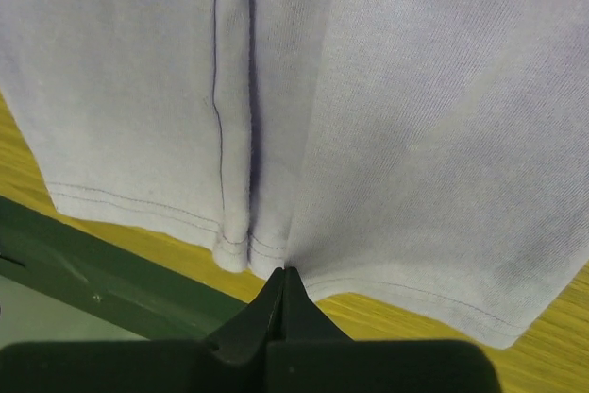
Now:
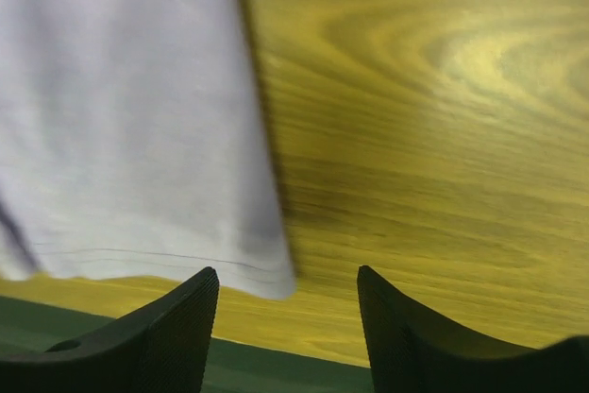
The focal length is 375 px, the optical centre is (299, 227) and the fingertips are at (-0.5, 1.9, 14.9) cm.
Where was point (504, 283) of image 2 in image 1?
out of view
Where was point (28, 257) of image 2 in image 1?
[248, 253]
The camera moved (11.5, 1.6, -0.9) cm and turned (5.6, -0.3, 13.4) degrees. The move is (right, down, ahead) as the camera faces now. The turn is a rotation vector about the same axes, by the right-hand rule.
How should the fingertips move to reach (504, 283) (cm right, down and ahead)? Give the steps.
In image 1: out of view, so can't triangulate
Depth: about 16.6 cm
Right of the camera = (x - centre x) * depth / focal length = (504 - 299) * 16.6 / 375 = 9.1 cm
Down from the camera = (y - centre y) * depth / focal length = (283 - 227) * 16.6 / 375 = 2.5 cm
Offset = (right, down, depth) - fingertips = (9.1, 2.5, 16.6) - (-0.5, 1.9, 14.9) = (9.6, 0.6, 1.7) cm
If I closed now, would that point be between the fingertips? no
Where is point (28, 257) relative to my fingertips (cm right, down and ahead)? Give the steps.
In image 1: (248, 253)
Lens distortion: small
Corrected for the turn = (248, 253) rotated by (-5.6, 0.3, -13.4) degrees = (261, 301)
Parallax in x = 261 - 28 = 233 px
Pixels from centre = 261 - 299 = -38 px
Depth = (focal length * move right - pixels from centre * move ahead) / parallax = (375 * 11.5 - (-38) * (-0.9)) / 233 = (4312.5 - 34.2) / 233 = 4278.3 / 233 = 18.4 cm
Right of the camera: about -13.5 cm
Down from the camera: about 1.5 cm
Offset = (right, down, depth) - fingertips = (-13.5, 1.5, 18.4) - (-0.5, 1.9, 14.9) = (-13.0, -0.4, 3.5) cm
If I closed now, would that point be between the fingertips? no
